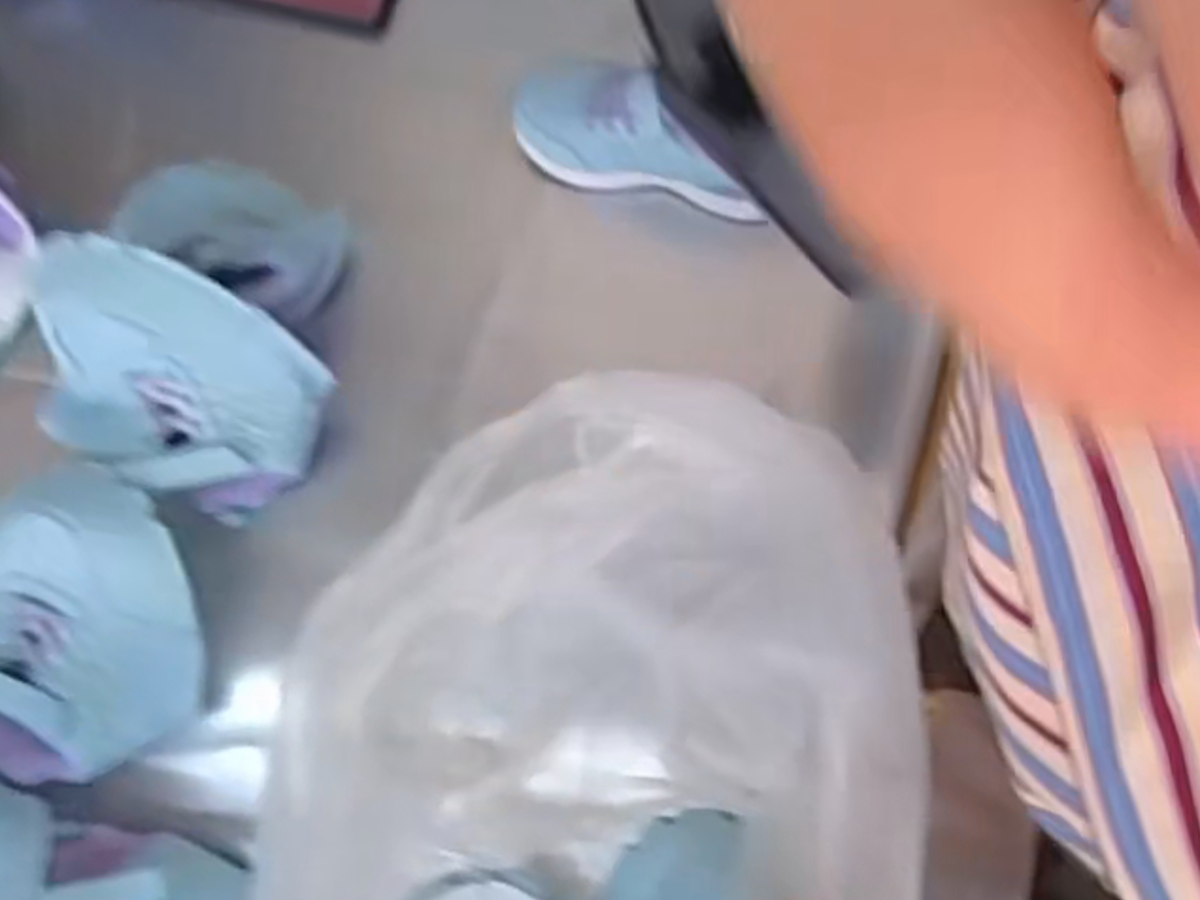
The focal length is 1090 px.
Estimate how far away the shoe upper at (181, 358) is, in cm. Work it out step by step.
Endpoints: (30, 296), (319, 441)
Actual size ≈ 17.1 cm
Apparent size = √((319 − 30)² + (441 − 296)²) = 323 px
Distance = focal length × actual size / apparent size = 1090 × 17.1 / 323 = 57.7 cm
